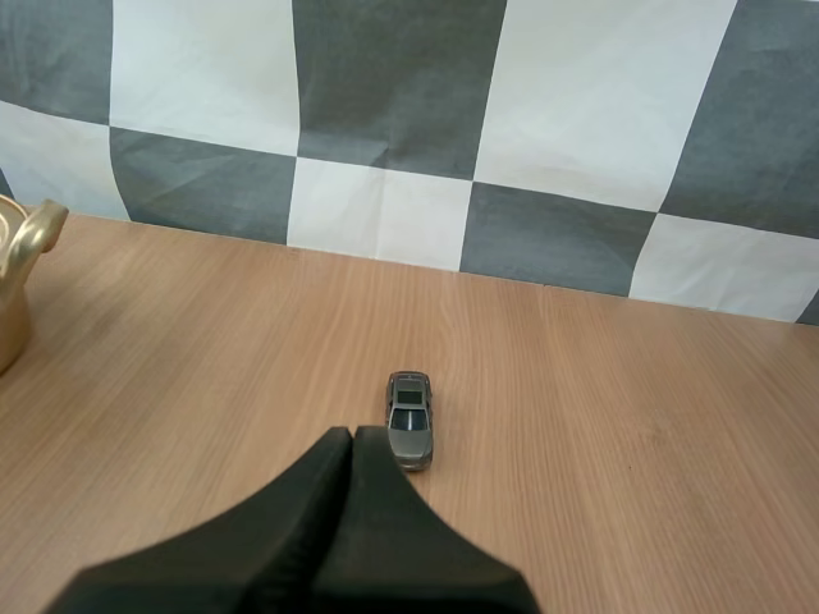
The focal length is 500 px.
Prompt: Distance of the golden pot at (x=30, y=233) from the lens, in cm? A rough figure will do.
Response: I'd say 24 centimeters.

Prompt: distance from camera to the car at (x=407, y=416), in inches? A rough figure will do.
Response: The car at (x=407, y=416) sits about 11 inches away.

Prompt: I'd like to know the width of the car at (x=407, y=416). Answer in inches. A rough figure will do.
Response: Somewhere near 1 inch.

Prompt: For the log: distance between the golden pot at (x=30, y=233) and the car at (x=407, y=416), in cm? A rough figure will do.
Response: I'd say 21 centimeters.

